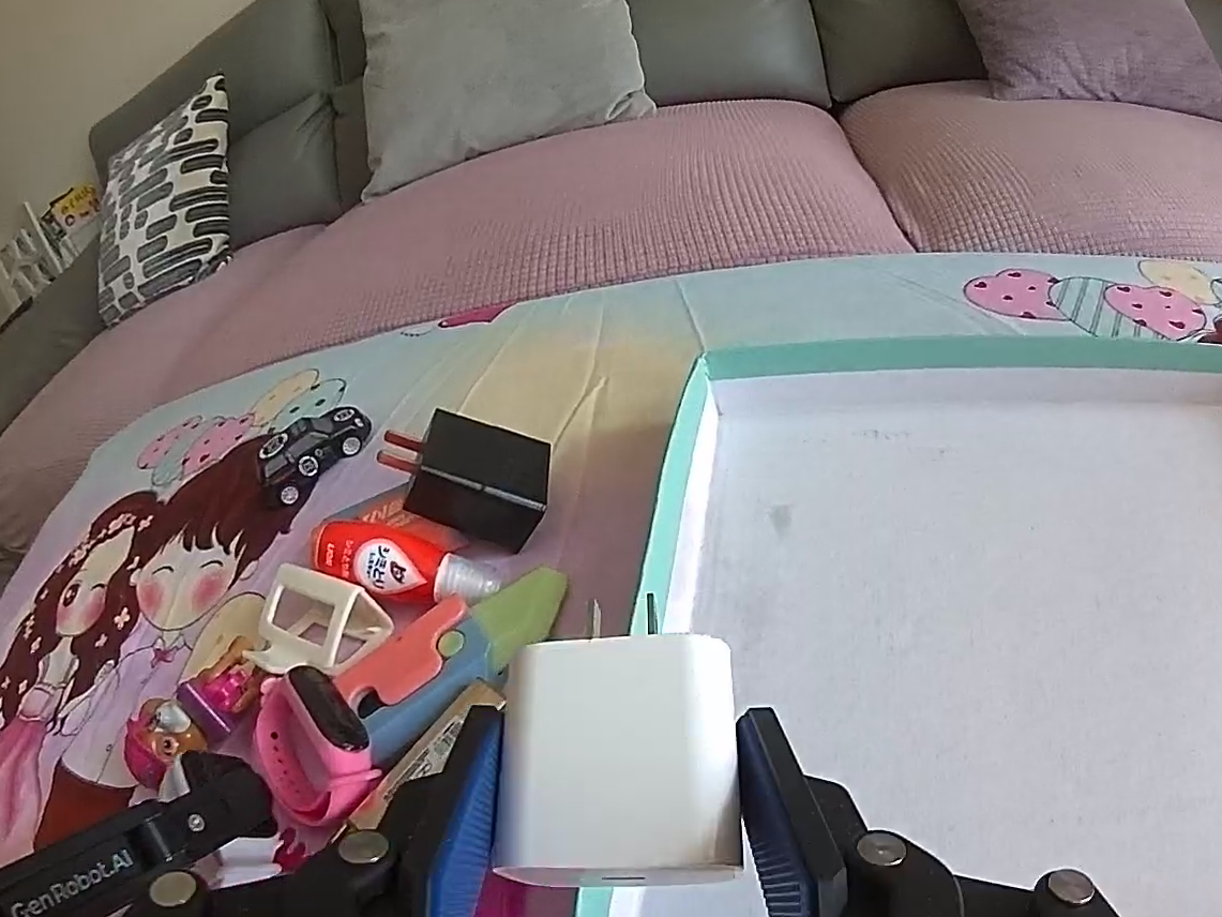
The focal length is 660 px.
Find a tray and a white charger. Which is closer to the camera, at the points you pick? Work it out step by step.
Tray: at (1111, 609), depth ~ 16.6 cm
White charger: at (616, 743), depth ~ 10.4 cm
Compare the depths: 10.4 < 16.6
Closer: white charger
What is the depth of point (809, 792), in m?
0.090
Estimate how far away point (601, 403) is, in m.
0.303
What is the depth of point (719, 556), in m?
0.227
